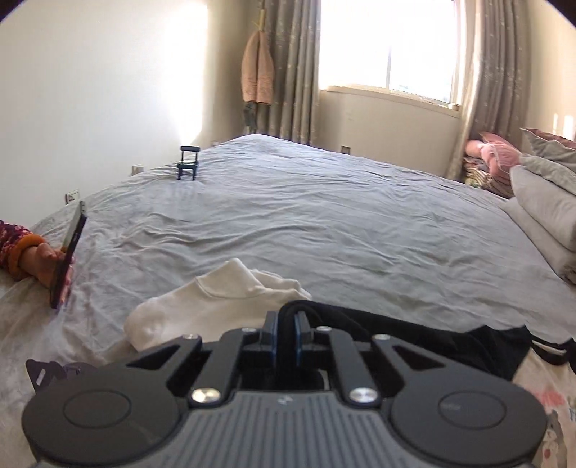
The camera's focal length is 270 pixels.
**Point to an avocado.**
I don't see an avocado.

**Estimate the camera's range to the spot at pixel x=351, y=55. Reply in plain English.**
182.7 cm or so.

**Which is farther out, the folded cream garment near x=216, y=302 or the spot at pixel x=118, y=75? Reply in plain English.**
The spot at pixel x=118, y=75 is further.

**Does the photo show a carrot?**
no

